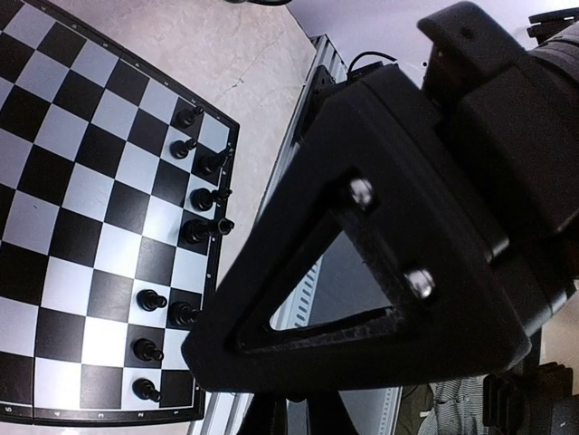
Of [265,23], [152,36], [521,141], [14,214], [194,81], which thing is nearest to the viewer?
[521,141]

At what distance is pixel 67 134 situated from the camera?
0.563 feet

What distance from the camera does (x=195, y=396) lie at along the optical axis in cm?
22.4

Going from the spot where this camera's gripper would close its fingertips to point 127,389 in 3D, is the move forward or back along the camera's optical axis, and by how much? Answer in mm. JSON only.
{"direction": "forward", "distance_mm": 85}

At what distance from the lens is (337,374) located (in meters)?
0.062

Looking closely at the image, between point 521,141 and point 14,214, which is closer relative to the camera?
point 521,141

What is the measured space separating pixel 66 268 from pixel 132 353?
2.92 inches

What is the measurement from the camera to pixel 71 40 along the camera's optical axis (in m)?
0.172

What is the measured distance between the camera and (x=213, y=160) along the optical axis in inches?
10.30

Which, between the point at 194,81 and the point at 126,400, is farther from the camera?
the point at 194,81

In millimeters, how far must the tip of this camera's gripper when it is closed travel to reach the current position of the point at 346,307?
394

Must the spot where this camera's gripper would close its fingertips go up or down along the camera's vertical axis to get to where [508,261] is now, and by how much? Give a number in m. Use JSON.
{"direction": "up", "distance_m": 0.044}

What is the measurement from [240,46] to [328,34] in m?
0.317

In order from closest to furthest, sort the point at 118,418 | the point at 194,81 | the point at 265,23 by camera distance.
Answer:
the point at 118,418 < the point at 194,81 < the point at 265,23

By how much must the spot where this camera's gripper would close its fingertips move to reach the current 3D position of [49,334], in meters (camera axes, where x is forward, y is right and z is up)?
(0.051, -0.146, -0.019)

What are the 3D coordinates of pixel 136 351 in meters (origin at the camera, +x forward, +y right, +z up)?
(0.191, -0.107, -0.092)

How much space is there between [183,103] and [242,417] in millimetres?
303

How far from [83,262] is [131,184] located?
0.066m

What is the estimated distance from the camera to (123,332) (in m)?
0.187

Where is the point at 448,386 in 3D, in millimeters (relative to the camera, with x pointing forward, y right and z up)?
(756, 453, -484)

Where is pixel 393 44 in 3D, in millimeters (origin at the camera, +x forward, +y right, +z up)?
(579, 216, 361)

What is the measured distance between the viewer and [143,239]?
213 millimetres

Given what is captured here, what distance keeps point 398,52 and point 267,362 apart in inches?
27.23

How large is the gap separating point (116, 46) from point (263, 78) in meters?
0.216

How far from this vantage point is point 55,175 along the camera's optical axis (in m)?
0.163

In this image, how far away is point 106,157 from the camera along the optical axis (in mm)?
195

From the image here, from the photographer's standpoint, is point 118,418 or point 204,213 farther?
point 204,213
